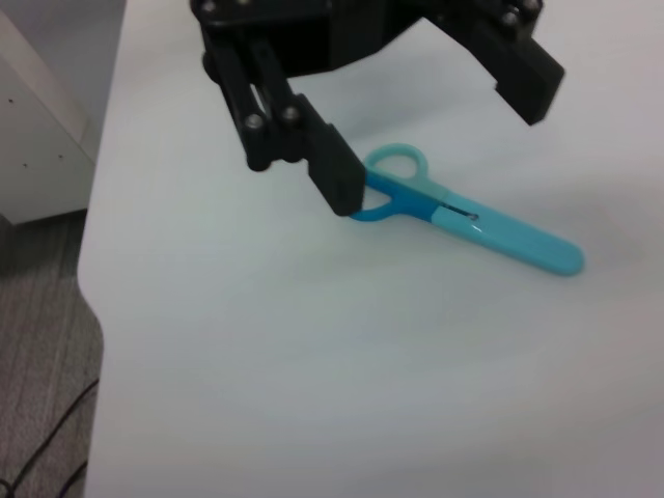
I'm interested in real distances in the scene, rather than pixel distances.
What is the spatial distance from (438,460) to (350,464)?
1.32 inches

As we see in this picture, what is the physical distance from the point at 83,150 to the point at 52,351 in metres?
0.464

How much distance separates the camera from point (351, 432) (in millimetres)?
247

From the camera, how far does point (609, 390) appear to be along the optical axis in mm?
228

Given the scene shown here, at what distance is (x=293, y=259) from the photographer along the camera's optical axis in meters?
0.308

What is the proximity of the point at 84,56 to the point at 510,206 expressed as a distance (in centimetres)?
58.2

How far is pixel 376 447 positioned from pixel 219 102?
25.2 centimetres

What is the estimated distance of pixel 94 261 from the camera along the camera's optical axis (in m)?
0.349

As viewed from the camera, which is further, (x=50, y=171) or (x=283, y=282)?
(x=50, y=171)

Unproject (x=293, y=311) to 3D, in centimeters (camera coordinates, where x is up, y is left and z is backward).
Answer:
(-2.8, 2.1, -28.9)

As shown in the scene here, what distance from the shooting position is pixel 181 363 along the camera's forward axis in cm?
29.1

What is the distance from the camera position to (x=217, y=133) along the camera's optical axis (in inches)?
15.13

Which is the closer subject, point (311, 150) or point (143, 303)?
point (311, 150)

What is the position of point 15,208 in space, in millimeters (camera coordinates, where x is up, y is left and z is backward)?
(109, 828, -1622)

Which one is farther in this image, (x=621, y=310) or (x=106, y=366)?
(x=106, y=366)

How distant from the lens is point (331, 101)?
371 millimetres

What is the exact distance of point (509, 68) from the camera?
0.661 ft

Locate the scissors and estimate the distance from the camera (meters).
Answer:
(467, 221), 0.281 meters
